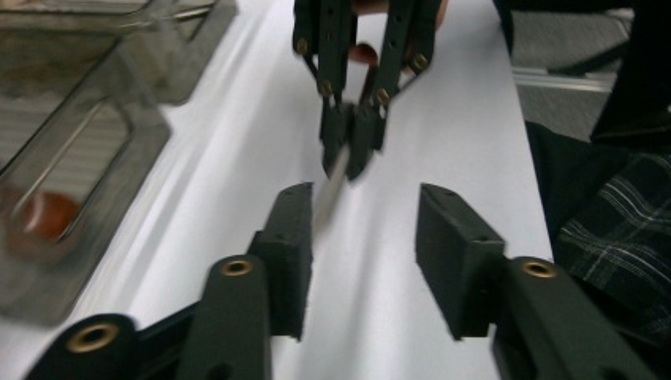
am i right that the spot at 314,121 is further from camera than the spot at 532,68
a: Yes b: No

b

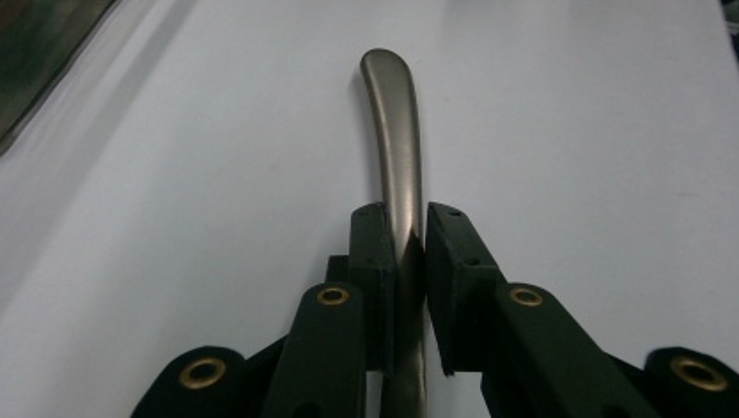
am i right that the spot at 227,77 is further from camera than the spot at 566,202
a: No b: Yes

b

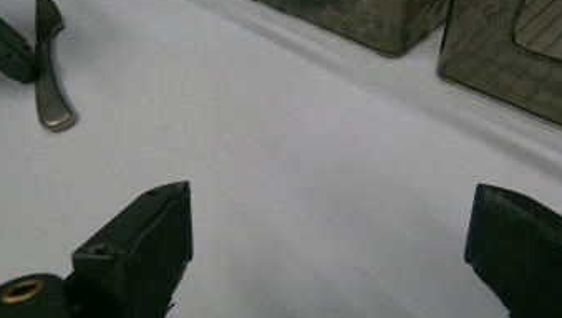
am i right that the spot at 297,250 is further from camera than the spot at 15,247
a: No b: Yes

a

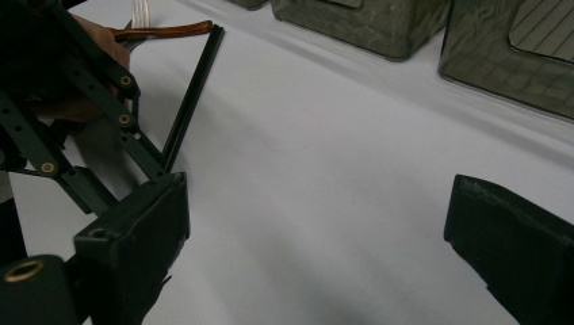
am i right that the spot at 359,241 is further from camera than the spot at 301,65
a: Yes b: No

b

